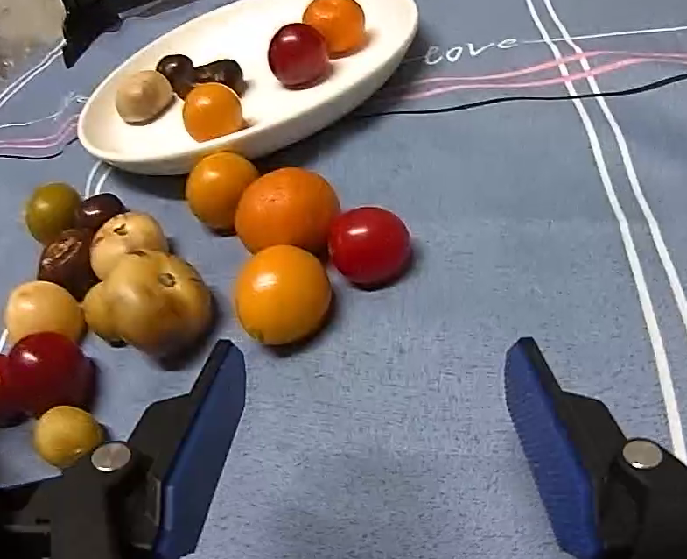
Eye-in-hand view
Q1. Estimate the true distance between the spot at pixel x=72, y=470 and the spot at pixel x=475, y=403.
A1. 12.8 cm.

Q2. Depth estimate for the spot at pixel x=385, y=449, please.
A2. 16.7 cm.

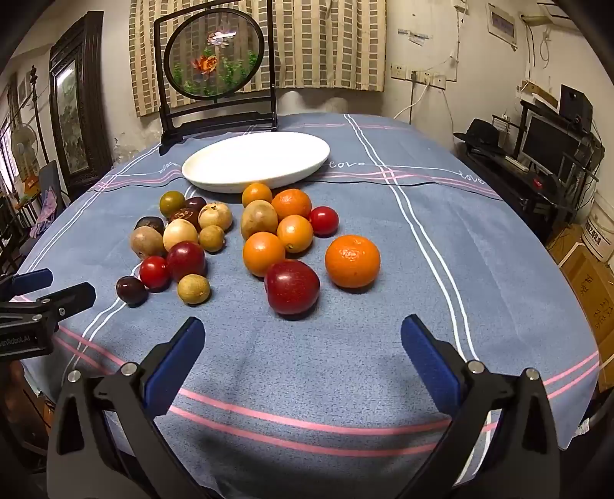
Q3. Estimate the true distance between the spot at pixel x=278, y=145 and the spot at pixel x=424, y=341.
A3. 46.0 cm.

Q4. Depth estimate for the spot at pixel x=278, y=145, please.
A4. 45.2 cm.

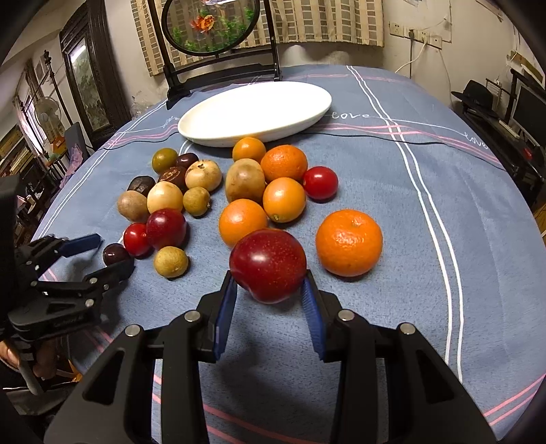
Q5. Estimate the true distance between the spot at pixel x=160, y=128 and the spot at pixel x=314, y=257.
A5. 43.9 cm.

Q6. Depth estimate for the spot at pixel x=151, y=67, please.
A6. 94.8 cm.

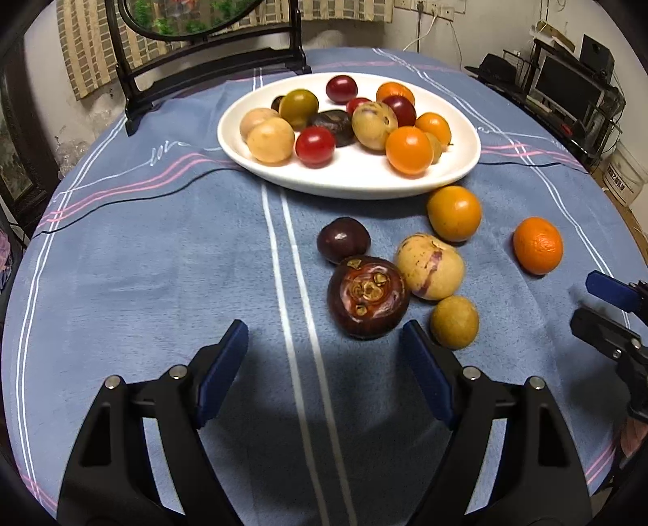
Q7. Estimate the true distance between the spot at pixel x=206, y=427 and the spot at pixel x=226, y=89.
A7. 47.5 cm.

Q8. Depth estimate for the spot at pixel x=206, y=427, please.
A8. 9.6 cm.

